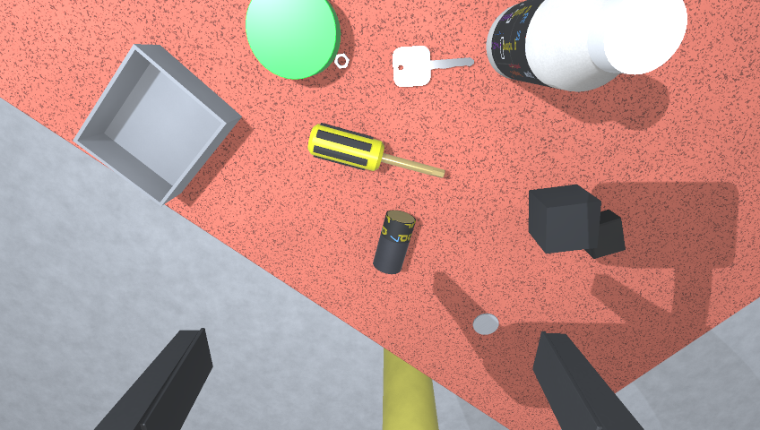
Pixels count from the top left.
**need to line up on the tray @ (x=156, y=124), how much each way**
175mm left / 28mm up.

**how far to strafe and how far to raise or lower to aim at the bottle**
89mm right / 86mm up.

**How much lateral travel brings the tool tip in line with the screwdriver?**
14mm left.

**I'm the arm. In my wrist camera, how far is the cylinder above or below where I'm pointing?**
91mm up.

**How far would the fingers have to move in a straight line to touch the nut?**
About 225mm.

